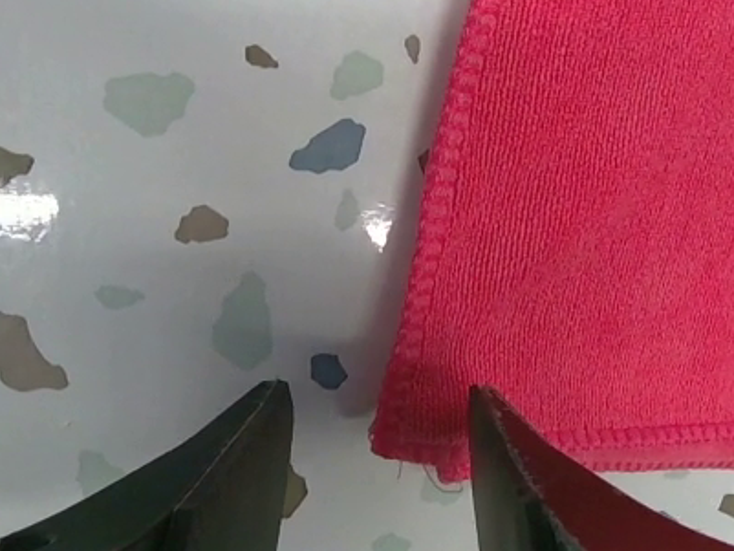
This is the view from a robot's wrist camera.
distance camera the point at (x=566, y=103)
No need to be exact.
Approximately 15 cm.
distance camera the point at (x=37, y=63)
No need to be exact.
Approximately 13 cm.
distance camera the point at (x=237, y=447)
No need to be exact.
Approximately 11 cm.
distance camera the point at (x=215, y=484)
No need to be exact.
Approximately 9 cm.
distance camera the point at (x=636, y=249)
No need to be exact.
Approximately 16 cm.
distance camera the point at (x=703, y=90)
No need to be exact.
Approximately 15 cm.
